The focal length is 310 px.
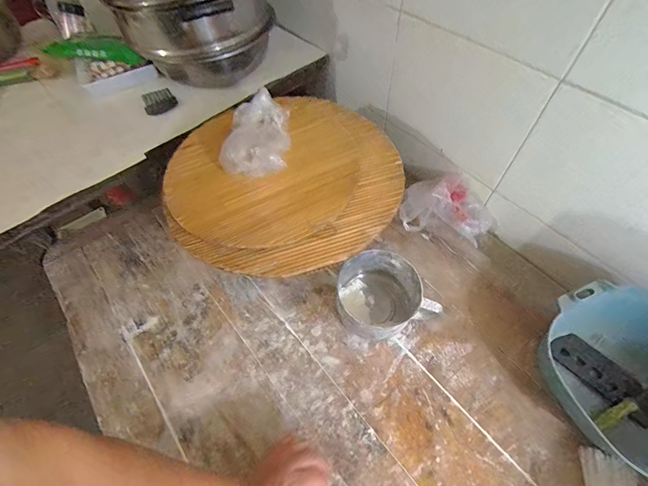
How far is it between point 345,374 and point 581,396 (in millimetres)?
385

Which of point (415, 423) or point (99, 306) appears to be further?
point (99, 306)

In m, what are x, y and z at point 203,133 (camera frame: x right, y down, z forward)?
(-0.242, -0.221, 0.630)

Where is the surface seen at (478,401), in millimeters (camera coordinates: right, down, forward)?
(255, 263, 517)

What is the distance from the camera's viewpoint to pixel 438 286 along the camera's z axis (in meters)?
0.63

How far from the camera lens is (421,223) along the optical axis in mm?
681

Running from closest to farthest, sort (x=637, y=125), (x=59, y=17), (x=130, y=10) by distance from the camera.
(x=637, y=125), (x=130, y=10), (x=59, y=17)

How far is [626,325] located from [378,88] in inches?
32.69

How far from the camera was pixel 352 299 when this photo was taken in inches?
23.87

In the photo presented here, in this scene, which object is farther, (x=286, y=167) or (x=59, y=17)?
(x=59, y=17)

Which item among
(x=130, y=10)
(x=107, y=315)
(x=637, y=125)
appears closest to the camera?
(x=637, y=125)

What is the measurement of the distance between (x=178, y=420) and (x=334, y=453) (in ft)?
0.87

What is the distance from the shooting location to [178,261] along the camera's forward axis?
2.218 ft

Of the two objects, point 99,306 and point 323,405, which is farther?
point 99,306

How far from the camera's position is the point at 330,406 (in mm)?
520

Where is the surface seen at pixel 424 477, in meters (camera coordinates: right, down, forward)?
(0.150, 0.352, 0.469)

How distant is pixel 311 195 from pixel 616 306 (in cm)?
53.2

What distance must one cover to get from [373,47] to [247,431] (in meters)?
0.97

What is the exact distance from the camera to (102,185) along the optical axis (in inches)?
25.92

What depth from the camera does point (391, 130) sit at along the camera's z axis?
858 millimetres

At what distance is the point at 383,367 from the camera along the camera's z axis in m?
0.55

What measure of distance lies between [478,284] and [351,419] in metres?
0.36

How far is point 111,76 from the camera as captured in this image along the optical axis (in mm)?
763
